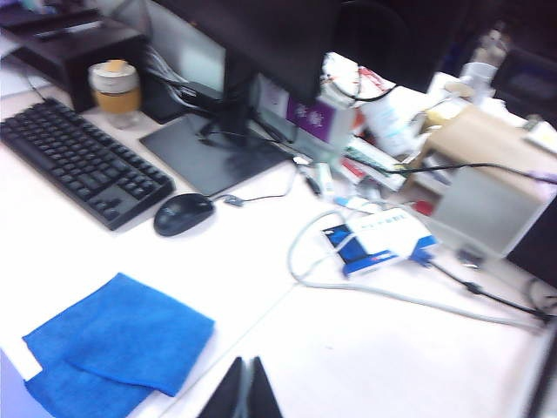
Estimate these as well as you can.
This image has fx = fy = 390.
Prompt: For this image, determine the depth of the spot at pixel (122, 329).
Response: 0.524 meters

Prompt: what's the gap in depth from the spot at pixel (385, 282) to the spot at pixel (43, 30)
Response: 0.223 meters

Prompt: How far is the spot at pixel (473, 190) from me, looking through this camera?
Response: 0.639 meters

Prompt: What's the z-distance of the spot at pixel (395, 384) from the camera?
Response: 0.532 meters

Prompt: Camera-to-spot at pixel (398, 91) range?
Response: 0.821 meters

